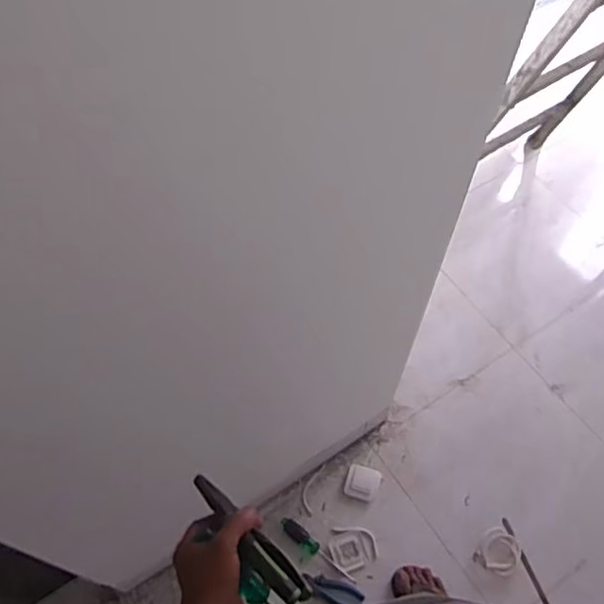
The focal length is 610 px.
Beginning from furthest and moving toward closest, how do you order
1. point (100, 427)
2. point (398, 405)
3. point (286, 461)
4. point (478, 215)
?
1. point (478, 215)
2. point (398, 405)
3. point (286, 461)
4. point (100, 427)

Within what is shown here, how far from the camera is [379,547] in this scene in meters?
1.476

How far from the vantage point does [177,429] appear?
130.8cm

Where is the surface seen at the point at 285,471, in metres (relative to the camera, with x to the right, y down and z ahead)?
(-0.039, 0.396, 1.437)

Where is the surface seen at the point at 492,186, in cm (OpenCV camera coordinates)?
(65.9, -40.1, 213.2)

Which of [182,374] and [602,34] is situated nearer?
[182,374]

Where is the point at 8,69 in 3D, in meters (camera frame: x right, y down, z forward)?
(-0.437, -0.347, 0.916)

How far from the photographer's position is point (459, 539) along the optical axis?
1.483 meters

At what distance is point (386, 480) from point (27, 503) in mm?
832

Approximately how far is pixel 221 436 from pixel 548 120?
1.503 meters

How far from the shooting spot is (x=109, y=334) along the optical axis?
47.19 inches

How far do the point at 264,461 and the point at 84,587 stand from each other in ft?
1.628

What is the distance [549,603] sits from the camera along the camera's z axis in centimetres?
141.8

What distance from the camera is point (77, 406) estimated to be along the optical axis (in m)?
1.180

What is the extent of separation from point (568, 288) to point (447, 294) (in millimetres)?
470

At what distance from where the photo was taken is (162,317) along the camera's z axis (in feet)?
4.111

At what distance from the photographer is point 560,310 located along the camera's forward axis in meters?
1.894

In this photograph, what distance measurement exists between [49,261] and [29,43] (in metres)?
0.360

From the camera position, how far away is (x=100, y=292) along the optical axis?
117.2 centimetres

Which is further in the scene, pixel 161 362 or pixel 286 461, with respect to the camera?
pixel 286 461

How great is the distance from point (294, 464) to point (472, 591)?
1.624 feet

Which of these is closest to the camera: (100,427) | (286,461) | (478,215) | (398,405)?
(100,427)

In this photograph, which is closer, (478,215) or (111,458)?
(111,458)
